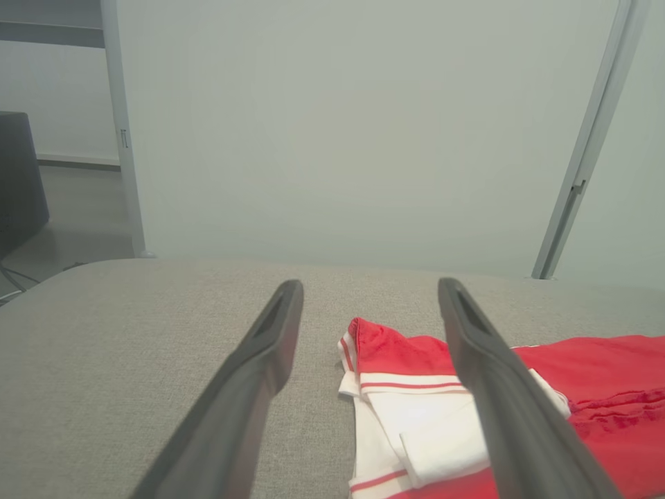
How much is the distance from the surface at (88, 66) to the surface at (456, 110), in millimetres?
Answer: That's roughly 2616 mm.
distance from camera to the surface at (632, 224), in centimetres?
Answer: About 78.2 cm.
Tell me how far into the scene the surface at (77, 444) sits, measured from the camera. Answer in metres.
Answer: Looks like 0.227 m.
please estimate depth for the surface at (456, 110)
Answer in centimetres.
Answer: Its depth is about 69.3 cm.
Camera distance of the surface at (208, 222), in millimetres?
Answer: I'd estimate 790 mm.
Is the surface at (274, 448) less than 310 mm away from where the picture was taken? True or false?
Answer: True.
